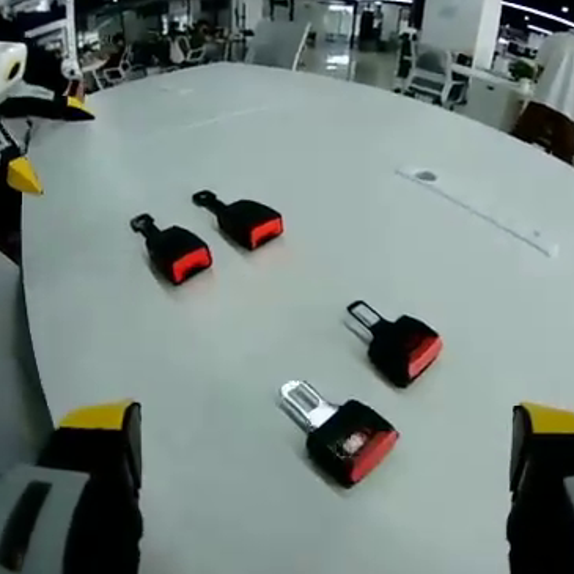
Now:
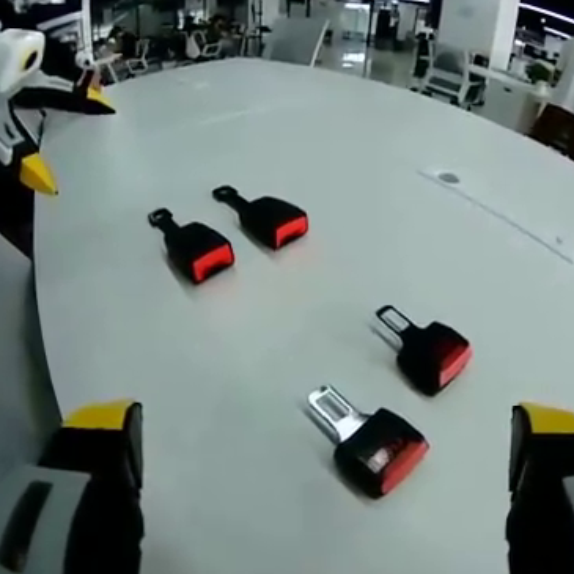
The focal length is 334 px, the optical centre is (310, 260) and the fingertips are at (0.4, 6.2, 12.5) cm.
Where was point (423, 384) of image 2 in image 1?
[394, 376]
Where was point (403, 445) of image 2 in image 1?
[372, 435]
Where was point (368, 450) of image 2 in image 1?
[337, 439]
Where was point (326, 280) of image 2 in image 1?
[301, 278]
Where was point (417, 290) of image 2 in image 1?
[390, 285]
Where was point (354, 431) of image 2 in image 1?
[324, 421]
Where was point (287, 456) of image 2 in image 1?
[265, 450]
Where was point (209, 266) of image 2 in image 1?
[188, 267]
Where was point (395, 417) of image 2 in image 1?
[364, 407]
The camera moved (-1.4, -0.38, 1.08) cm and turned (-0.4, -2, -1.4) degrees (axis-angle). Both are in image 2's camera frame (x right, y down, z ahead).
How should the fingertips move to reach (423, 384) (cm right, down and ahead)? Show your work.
In image 1: (394, 376)
Lens distortion: too large to triangulate
Depth: about 23.3 cm
Right of the camera: about 8.7 cm
Down from the camera: about 9.5 cm
From the fingertips = (right, down, depth) - fingertips = (8.7, 9.5, 23.3) - (0.4, 6.2, 12.5) = (8.3, 3.3, 10.8) cm
If I closed now, would that point be between the fingertips? no
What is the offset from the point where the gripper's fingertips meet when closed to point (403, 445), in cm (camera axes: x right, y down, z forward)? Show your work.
In image 1: (372, 435)
Lens distortion: too large to triangulate
Depth: about 17.8 cm
Right of the camera: about 5.7 cm
Down from the camera: about 11.4 cm
From the fingertips = (right, down, depth) - fingertips = (5.7, 11.4, 17.8) - (0.4, 6.2, 12.5) = (5.3, 5.2, 5.3) cm
If I closed now, would that point be between the fingertips? no
